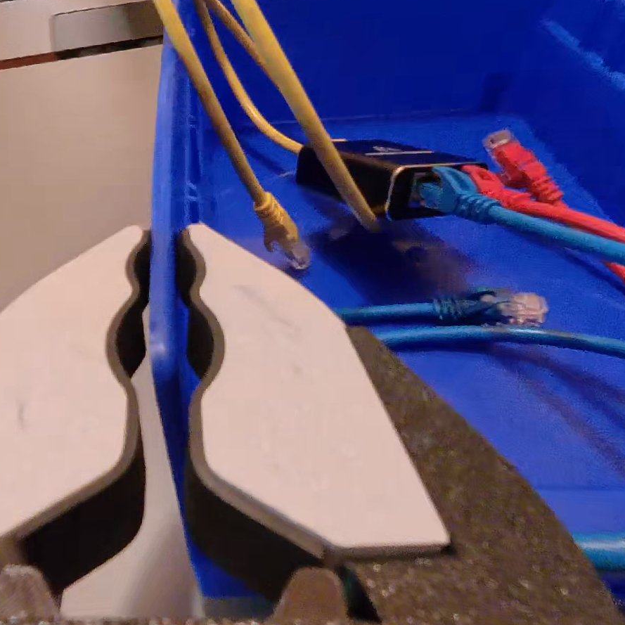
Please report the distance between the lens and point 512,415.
21.9 cm.
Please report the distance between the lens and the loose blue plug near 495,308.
23.9 cm.
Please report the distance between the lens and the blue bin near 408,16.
31.8 cm.
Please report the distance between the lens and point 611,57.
29.6 cm.
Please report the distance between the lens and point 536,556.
7.2 cm.
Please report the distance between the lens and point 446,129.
35.0 cm.
